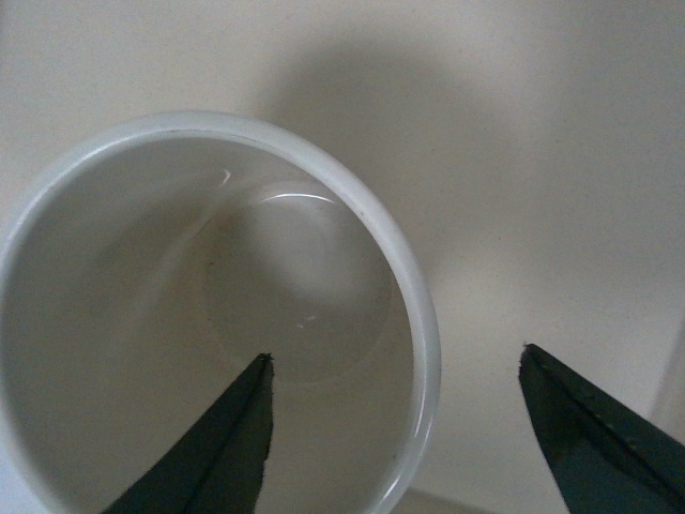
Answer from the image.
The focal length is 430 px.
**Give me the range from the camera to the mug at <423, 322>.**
7.9 centimetres

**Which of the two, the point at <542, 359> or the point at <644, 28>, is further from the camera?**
the point at <644, 28>

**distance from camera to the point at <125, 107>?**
16.7 centimetres

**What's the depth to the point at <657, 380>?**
15.5 centimetres

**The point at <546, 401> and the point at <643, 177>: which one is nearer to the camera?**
the point at <546, 401>

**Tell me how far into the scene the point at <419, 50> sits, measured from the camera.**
15.4 centimetres

